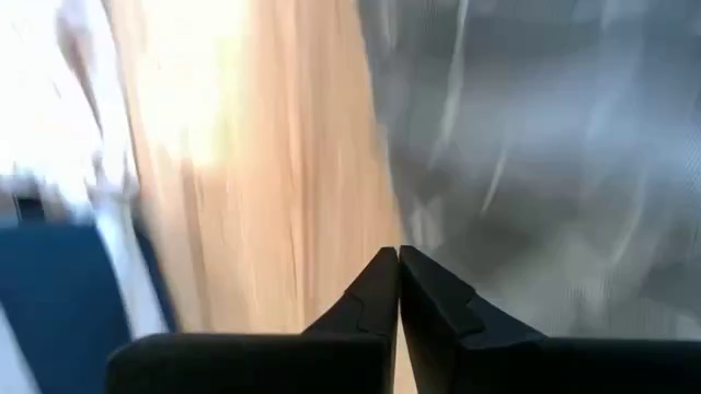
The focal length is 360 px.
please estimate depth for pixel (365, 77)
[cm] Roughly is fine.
The camera is 15 centimeters from pixel (365, 77).
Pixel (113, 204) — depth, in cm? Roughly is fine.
It's about 28 centimeters away.
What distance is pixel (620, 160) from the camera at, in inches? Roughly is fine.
That's 4 inches.
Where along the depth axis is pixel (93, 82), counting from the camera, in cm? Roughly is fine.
Depth: 26 centimeters.
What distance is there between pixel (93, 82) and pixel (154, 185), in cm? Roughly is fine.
Close to 9 centimeters.
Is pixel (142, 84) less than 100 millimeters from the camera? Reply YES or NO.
NO.
